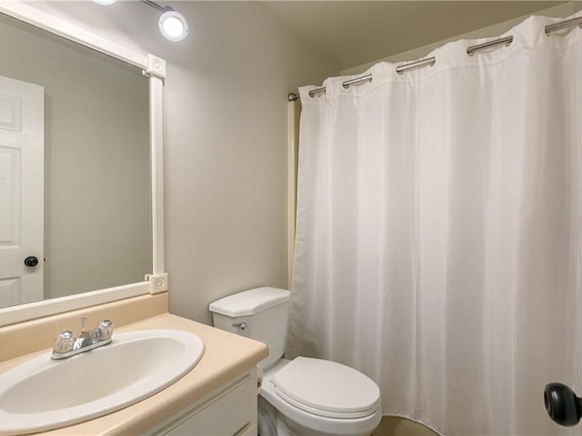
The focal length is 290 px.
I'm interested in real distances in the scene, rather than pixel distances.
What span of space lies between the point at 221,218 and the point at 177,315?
0.47 m

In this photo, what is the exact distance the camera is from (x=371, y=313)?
1588 millimetres

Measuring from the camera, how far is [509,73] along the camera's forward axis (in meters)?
1.20

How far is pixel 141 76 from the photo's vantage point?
45.5 inches

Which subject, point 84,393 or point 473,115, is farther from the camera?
point 473,115

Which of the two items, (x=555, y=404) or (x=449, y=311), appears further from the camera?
(x=449, y=311)

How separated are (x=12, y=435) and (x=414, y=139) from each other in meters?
1.64

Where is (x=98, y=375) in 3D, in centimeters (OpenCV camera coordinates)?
(-55, 45, 87)

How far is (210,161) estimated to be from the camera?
140 centimetres

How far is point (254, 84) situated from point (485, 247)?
142 cm

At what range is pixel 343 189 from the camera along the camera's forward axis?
168 cm

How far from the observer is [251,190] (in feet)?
5.33

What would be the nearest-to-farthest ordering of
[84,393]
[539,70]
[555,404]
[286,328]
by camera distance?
1. [555,404]
2. [84,393]
3. [539,70]
4. [286,328]

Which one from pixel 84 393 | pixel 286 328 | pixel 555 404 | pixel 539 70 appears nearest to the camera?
pixel 555 404

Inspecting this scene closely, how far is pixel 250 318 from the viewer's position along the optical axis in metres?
1.33

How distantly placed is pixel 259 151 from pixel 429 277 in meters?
1.12

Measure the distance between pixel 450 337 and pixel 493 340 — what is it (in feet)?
0.56

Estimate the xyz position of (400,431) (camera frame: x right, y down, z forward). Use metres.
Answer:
(0.62, 1.21, 1.64)

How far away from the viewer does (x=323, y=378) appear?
4.29ft

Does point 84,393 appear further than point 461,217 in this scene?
No

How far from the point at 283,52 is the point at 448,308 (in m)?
1.72

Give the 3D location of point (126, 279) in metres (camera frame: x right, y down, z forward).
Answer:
(-0.61, 0.23, 1.12)

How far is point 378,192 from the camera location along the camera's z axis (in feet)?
5.06
